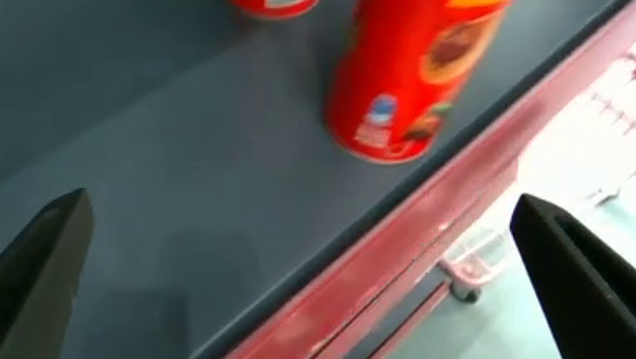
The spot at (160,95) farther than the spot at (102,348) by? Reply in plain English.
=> The gap is 0.088 meters.
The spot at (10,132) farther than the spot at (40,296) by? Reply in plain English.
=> The gap is 0.199 meters.
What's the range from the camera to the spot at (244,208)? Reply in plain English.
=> I'd estimate 0.284 meters.
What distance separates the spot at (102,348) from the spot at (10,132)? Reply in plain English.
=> They're about 0.138 meters apart.
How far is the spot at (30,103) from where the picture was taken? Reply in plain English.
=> The camera is 0.301 meters from the spot at (30,103).
